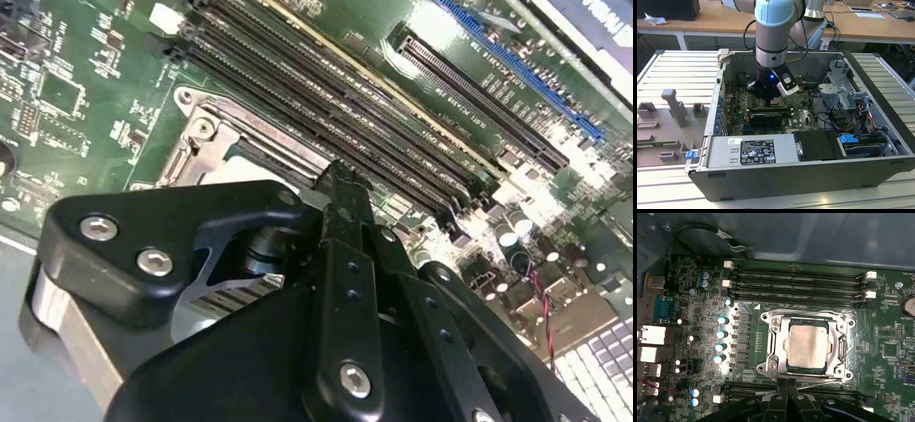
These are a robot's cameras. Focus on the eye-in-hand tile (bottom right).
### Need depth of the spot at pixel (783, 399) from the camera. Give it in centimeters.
about 10.7 centimeters

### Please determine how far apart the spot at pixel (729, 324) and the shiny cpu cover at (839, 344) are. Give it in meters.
about 0.120 meters

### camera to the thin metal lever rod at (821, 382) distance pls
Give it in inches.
about 7.1 inches

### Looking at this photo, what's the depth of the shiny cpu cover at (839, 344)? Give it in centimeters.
about 18.1 centimeters

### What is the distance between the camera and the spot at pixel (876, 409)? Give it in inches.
about 7.2 inches

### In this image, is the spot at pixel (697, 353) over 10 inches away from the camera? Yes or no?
no

